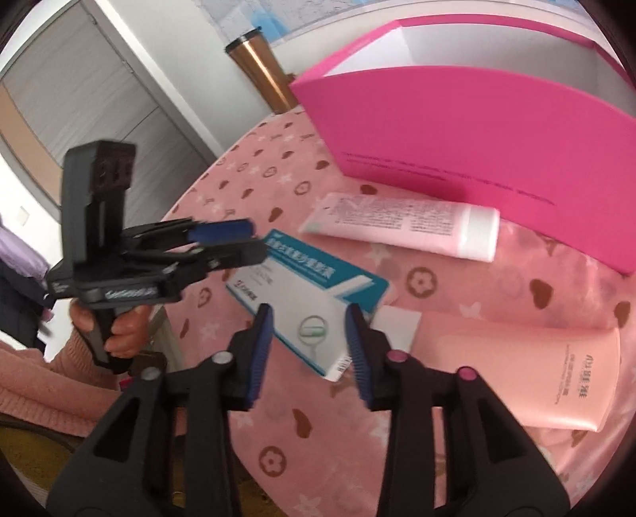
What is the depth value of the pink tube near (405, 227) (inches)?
5.5 inches.

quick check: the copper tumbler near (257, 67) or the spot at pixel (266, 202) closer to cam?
The spot at pixel (266, 202).

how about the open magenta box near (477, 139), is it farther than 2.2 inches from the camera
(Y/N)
Y.

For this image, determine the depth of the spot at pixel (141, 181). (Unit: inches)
43.5 inches.

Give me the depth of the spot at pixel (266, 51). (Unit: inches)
13.9 inches.

